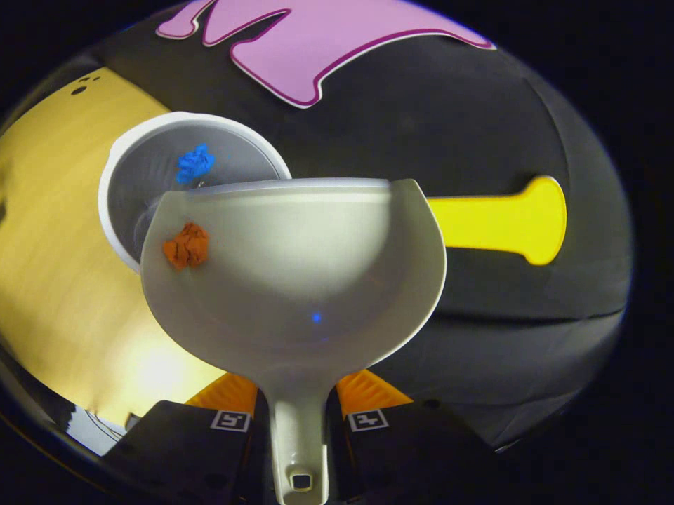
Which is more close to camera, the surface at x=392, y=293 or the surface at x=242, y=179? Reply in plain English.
The surface at x=392, y=293 is nearer the lens.

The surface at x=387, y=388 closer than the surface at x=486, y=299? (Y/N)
Y.

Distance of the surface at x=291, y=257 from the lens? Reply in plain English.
Somewhere near 6.4 inches.

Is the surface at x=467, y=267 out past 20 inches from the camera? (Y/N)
N.

